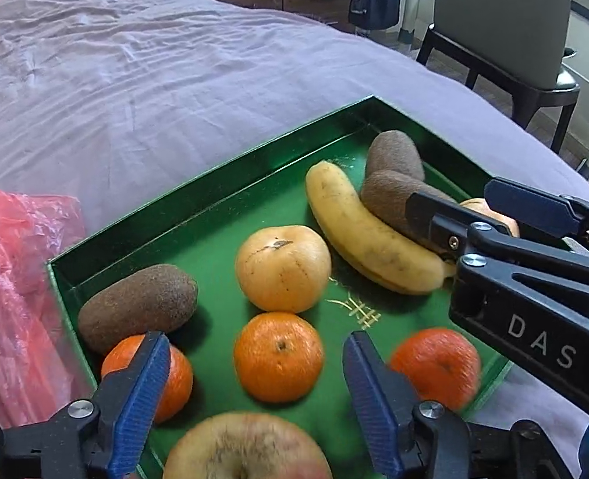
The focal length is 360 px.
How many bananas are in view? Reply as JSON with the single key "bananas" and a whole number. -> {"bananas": 1}
Next: point (166,331) or point (407,459), which is closer to the camera? -> Point (407,459)
Let me know the depth of the green tray at pixel (193,197). Use millimeters. A rough figure will do. -> 238 mm
depth from camera for point (39,393)
Use millimeters. A rough figure will do. -> 142 mm
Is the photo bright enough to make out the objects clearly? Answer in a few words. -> Yes, it's well lit.
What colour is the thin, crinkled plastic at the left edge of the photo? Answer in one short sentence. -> The crinkled plastic is a pinkish red.
what is distance of point (419,91) to the camera
Use millimeters. A rough figure will do. -> 382 mm
